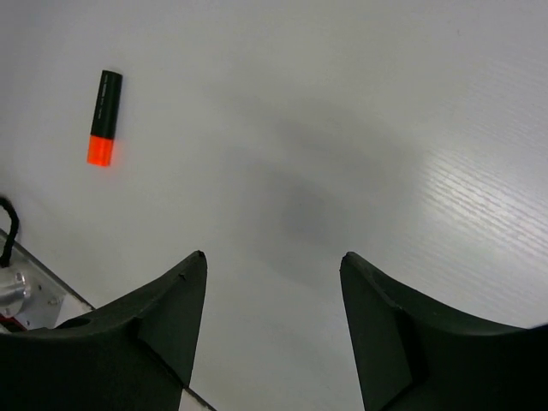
How far is the surface at (280, 181) from where the picture was taken? No need to be exact.
Answer:
Approximately 318 millimeters
Determine the distance from the surface at (212, 137) to the surface at (216, 141). No need to be exact.
Answer:
Approximately 6 millimeters
The surface at (216, 141) vs the surface at (95, 240): is the first one nearer the camera? (yes/no)
Answer:
Yes
For the surface at (454, 86) and the surface at (212, 137), which is farther from the camera?
Answer:
The surface at (212, 137)
How much farther away does the surface at (301, 298) sit than the surface at (479, 191)? No need to be exact.
Answer:
Approximately 61 millimeters
Give me the direct distance from the surface at (95, 240) to the surface at (301, 298). No need to be exact.
Answer:
Approximately 265 millimeters
